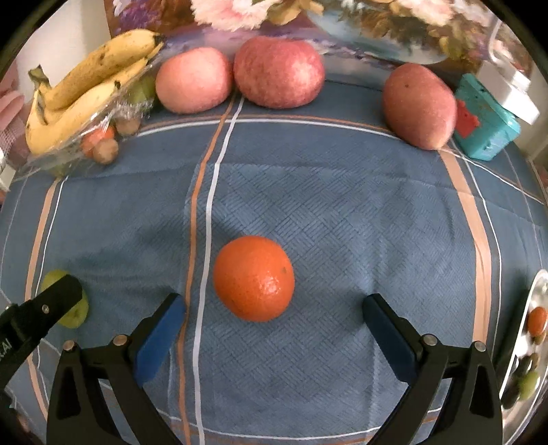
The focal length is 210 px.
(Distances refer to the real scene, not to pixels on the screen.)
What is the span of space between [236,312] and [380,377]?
0.09 m

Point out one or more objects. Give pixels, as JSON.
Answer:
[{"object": "metal plate", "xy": [520, 349]}]

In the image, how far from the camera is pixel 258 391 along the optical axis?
9.0 centimetres

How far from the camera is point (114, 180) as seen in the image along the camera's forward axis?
13.7cm

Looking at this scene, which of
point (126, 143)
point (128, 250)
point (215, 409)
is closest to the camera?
point (215, 409)

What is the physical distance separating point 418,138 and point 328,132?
0.261 feet

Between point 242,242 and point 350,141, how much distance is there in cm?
11.7

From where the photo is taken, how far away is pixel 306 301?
0.11 metres

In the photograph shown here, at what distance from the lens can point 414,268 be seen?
108 mm

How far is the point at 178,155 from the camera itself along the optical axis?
0.460ft

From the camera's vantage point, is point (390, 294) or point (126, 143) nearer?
point (390, 294)

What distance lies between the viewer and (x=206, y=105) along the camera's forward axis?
15.3cm

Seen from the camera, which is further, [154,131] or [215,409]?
[154,131]

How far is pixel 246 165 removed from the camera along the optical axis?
0.437 ft

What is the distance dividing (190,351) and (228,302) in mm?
46

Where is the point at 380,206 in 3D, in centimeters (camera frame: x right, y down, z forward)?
(6.9, -1.8, 12.2)

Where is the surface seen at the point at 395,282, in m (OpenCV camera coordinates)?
(0.071, 0.028, 0.106)

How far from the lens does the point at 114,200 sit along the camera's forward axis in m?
0.13
